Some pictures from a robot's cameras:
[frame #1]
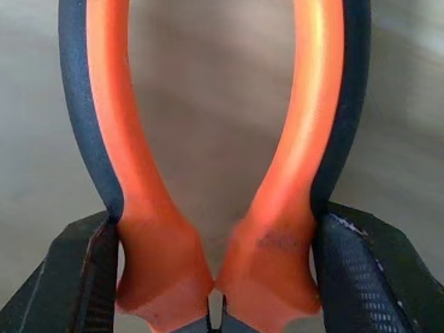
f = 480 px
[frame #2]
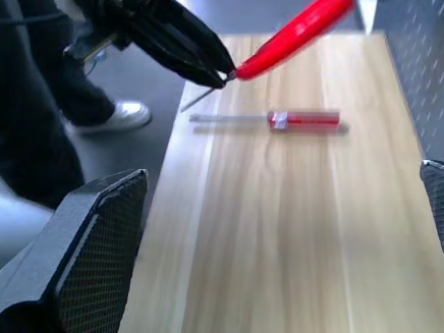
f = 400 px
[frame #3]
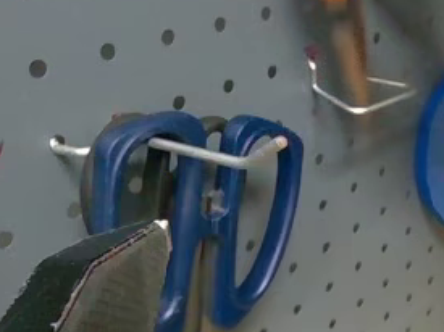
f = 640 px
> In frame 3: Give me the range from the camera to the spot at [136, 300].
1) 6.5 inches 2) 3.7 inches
2
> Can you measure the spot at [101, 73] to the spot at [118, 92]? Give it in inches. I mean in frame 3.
0.4 inches
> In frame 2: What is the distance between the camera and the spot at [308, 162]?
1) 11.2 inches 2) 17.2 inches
2
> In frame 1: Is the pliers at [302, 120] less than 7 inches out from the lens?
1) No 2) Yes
2
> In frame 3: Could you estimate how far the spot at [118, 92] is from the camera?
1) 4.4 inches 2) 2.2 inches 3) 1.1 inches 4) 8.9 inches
4
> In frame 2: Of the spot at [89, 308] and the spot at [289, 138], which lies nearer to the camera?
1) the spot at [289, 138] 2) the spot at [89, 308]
2
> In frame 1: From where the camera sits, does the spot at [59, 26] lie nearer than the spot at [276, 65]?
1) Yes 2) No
1
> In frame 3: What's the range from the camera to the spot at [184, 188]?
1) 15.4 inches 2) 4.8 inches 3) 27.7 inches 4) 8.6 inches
4
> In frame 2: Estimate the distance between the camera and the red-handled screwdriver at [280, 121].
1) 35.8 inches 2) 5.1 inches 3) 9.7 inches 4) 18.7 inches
4
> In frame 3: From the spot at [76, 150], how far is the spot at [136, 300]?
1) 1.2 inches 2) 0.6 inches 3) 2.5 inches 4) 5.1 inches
4
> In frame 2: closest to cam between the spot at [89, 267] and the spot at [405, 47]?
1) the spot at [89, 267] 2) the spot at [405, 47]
1
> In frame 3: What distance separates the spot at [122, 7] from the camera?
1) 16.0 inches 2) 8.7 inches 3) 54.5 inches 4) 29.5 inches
2
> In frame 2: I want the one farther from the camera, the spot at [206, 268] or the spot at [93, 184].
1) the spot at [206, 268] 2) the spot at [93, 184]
1
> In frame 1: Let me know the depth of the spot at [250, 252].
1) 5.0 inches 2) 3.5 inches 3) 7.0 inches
2
